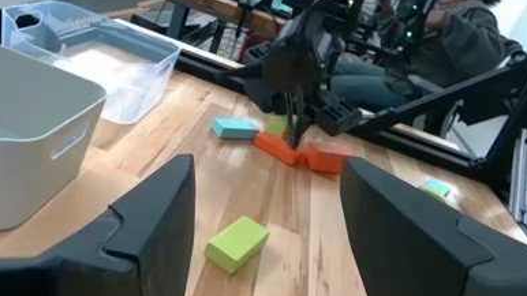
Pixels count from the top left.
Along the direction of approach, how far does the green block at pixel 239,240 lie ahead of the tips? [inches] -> 8.0 inches
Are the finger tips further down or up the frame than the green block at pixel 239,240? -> up
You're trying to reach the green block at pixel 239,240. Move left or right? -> left
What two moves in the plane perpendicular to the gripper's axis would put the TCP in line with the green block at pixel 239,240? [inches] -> left 0.5 inches / down 6.8 inches
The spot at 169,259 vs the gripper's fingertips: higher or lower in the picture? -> lower
